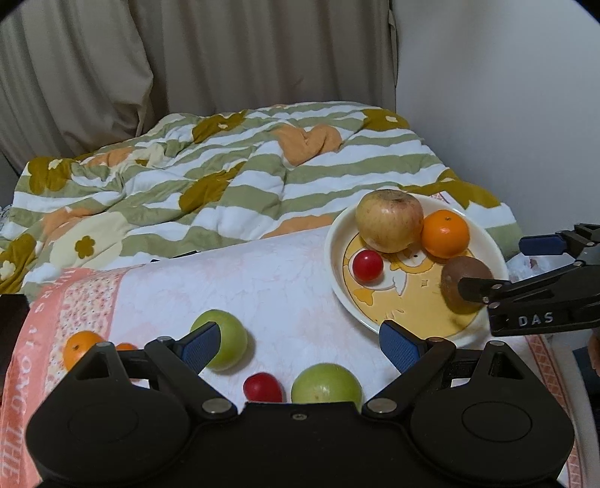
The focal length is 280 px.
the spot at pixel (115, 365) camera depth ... 7.3 cm
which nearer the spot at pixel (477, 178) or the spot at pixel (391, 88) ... the spot at pixel (477, 178)
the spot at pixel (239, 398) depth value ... 21.9 cm
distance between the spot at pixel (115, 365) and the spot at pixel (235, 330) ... 15.1 cm
